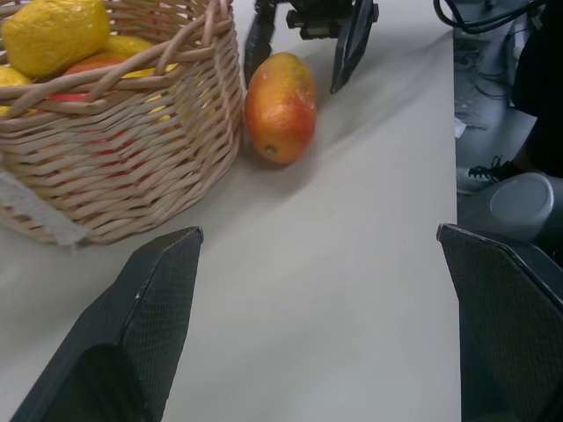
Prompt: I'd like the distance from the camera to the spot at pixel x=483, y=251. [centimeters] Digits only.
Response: 7.9

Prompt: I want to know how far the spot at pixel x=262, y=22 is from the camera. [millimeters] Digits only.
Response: 297

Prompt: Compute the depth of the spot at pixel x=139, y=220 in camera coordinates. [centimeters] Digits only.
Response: 20.8

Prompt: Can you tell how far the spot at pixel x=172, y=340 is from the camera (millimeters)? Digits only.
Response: 76

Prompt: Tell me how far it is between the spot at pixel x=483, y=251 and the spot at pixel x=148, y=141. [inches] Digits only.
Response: 6.3

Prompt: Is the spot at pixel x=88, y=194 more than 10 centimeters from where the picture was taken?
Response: Yep.

